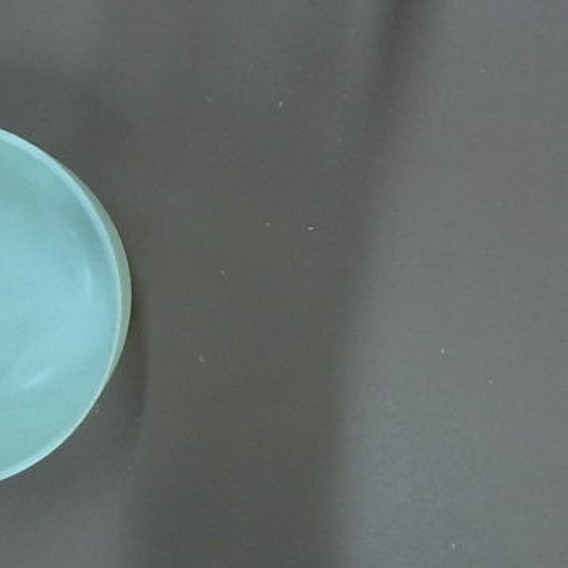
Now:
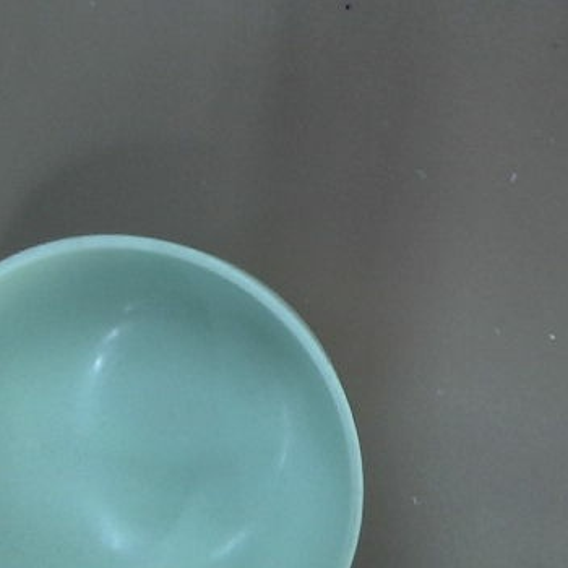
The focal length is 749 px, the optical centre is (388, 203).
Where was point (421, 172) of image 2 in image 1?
[209, 98]
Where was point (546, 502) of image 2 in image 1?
[304, 361]
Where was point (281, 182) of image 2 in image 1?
[101, 104]
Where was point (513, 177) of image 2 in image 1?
[280, 103]
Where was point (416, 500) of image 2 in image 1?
[202, 359]
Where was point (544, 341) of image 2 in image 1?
[303, 232]
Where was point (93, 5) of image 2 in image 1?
out of view
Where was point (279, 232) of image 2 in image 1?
[99, 144]
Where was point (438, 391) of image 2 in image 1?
[221, 271]
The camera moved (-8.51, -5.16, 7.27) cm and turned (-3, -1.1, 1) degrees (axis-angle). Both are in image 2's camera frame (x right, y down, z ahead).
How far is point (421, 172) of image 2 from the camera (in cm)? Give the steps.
Match in image 1: (209, 98)
Lens distortion: small
With the camera's turn undone = (209, 98) rotated by (3, 1.1, -1) degrees = (221, 61)
Disparity in x = 221 - 421 = -200 px
Pixels from centre = 221 - 388 = -167 px
Depth = (focal length × move right - pixels from centre × move ahead) / disparity = (749 × (-8.51) - (-167) × 7.27) / (-200) = (-6373.99 - (-1214.09)) / (-200) = -5159.9 / (-200) = 25.8 cm
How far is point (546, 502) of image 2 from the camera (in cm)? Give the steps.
Match in image 1: (304, 361)
Lens distortion: small
With the camera's turn undone = (304, 361) rotated by (3, 1.1, -1) degrees = (322, 321)
Disparity in x = 322 - 546 = -224 px
Pixels from centre = 322 - 388 = -66 px
Depth = (focal length × move right - pixels from centre × move ahead) / disparity = (749 × (-8.51) - (-66) × 7.27) / (-224) = (-6373.99 - (-479.82)) / (-224) = -5894.17 / (-224) = 26.3 cm
